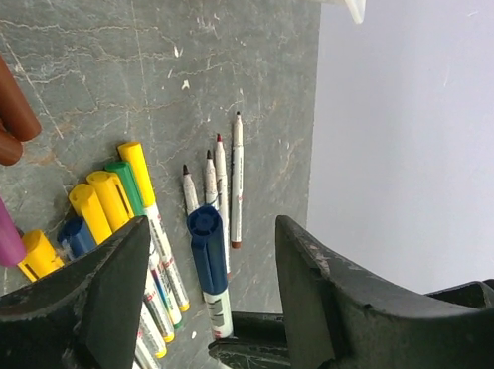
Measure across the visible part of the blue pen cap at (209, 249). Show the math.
Physical size ≈ 1.1 cm
Endpoints: (193, 253), (223, 247)
Size in pixels = √((223 − 193)² + (253 − 247)²) = 31 px
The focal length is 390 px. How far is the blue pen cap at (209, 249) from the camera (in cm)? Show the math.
Distance = focal length × physical size ÷ size in pixels = 390 × 1.1 ÷ 31 = 13.8 cm
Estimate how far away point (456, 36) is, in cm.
65.7
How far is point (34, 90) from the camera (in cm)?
16.1
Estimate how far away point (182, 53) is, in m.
0.270
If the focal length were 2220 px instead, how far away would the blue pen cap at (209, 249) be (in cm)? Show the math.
Distance = focal length × physical size ÷ size in pixels = 2220 × 1.1 ÷ 31 = 78.8 cm
